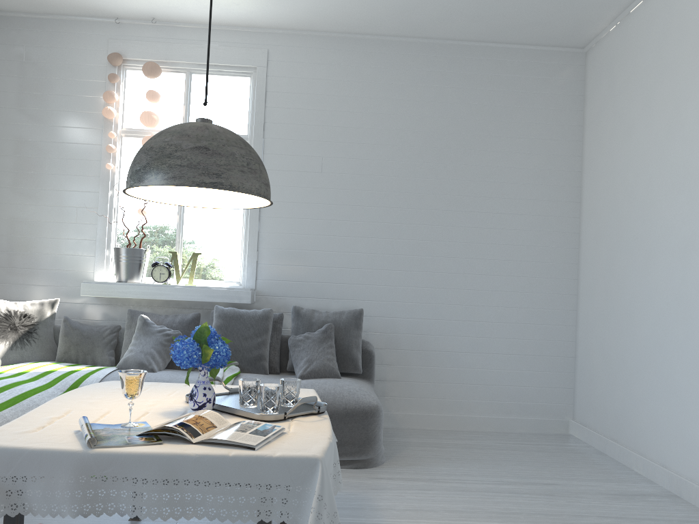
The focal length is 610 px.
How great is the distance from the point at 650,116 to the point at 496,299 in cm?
204

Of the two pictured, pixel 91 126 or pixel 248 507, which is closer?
pixel 248 507

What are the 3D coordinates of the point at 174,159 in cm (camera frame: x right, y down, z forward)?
(-65, -42, 223)

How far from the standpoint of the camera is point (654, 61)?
4.57m

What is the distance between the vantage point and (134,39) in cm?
567

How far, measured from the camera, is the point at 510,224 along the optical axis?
5.76m

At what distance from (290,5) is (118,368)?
336 cm

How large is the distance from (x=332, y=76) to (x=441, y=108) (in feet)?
3.53

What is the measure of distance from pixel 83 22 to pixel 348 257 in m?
3.31

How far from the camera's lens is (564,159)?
19.0 ft

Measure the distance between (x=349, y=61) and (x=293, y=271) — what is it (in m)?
2.06

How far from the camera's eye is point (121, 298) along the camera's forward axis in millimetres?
5590

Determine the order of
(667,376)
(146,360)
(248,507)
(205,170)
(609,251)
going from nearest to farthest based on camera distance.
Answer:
(248,507) → (205,170) → (667,376) → (146,360) → (609,251)

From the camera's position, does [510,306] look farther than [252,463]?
Yes

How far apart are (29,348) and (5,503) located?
3.48 m

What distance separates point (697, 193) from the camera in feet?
13.0

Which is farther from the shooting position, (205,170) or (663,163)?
(663,163)

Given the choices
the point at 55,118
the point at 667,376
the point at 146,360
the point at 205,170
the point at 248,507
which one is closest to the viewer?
the point at 248,507

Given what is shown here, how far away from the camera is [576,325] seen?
18.8 ft

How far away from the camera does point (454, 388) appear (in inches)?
224

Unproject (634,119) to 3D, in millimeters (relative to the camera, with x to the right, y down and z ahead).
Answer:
(2276, -1224, 4833)

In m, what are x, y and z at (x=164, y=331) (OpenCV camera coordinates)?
(-1.52, 0.49, 4.98)

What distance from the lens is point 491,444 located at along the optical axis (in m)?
5.13
